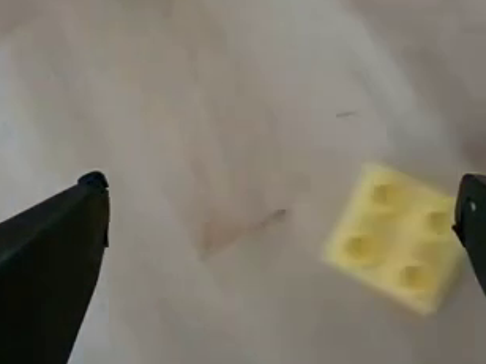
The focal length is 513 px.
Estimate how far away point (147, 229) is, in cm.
18.2
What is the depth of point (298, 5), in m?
0.181
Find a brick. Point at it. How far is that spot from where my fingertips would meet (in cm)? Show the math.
Where the fingertips would meet: at (287, 196), depth ≈ 11.0 cm
Brick: at (396, 236), depth ≈ 15.3 cm
Forward = object depth − fingertip depth = 15.3 − 11.0 = 4.3 cm
Right of the fingertips ≈ 3.7 cm
Down from the fingertips ≈ 2.0 cm
Total distance = √(forward² + right² + down²) = √(4.3² + 3.7² + 2.0²) = 6.0 cm
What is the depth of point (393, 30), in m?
0.170
